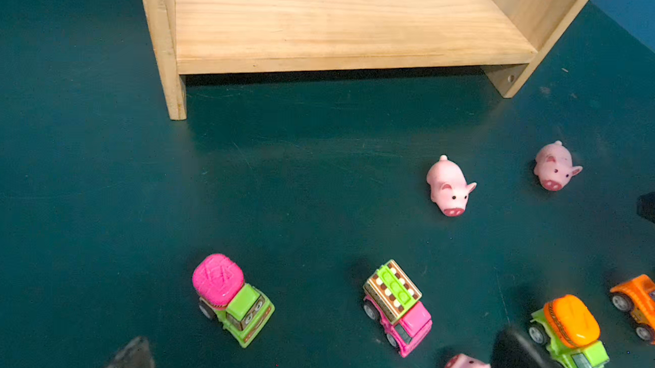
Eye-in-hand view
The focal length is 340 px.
Question: Cropping away the lower part of the picture bit by bit, which of the pink truck or the pink pig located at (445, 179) is the last to remain?
Answer: The pink pig

Question: Would an arrow drawn from the gripper pointing away from the pink pig aim to the right or left?
Answer: Left

Question: If the photo were mistakenly rotated 180 degrees and then flipped left-to-right, which side of centre would the pink pig be on, right or left?
Answer: Right

Question: Could a small rightward step, from the camera's view, help line the gripper up with the pink truck?
Answer: Yes

